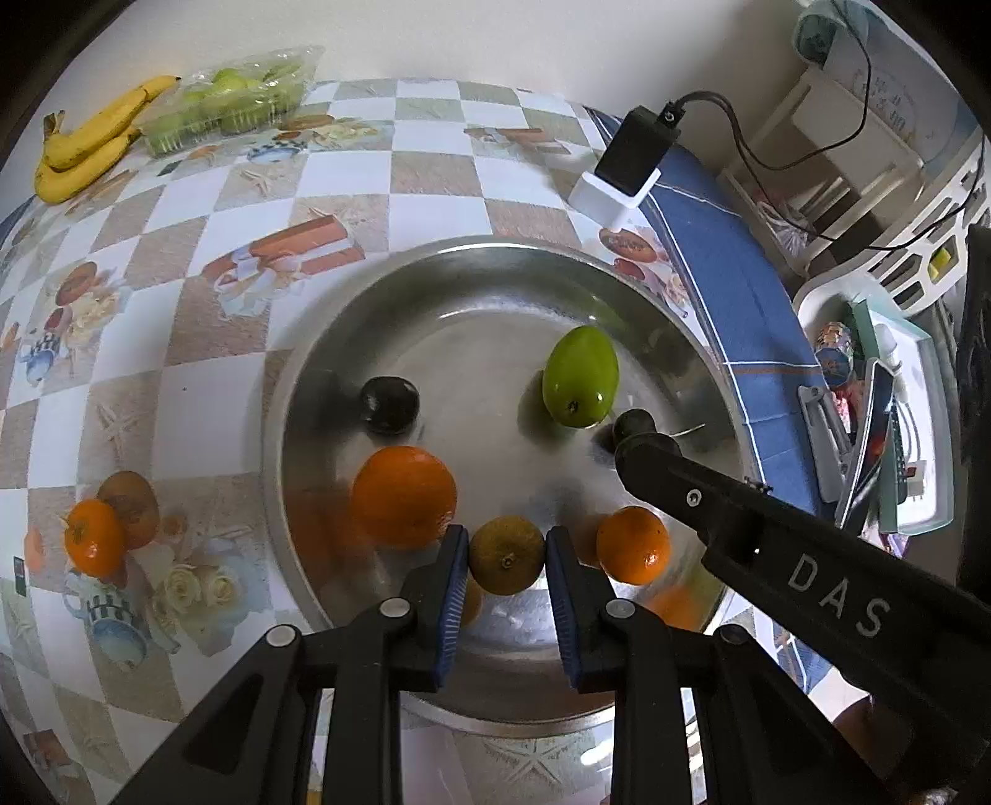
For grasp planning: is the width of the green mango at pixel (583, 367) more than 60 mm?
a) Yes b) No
b) No
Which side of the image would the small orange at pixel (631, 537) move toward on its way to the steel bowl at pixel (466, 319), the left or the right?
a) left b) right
a) left
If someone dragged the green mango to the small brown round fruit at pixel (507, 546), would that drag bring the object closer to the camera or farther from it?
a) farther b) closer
b) closer
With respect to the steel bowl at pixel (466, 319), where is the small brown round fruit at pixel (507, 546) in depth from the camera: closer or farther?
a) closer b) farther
a) closer
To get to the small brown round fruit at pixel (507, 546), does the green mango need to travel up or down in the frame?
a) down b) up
a) down
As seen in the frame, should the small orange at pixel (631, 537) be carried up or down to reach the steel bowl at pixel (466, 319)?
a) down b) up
b) up
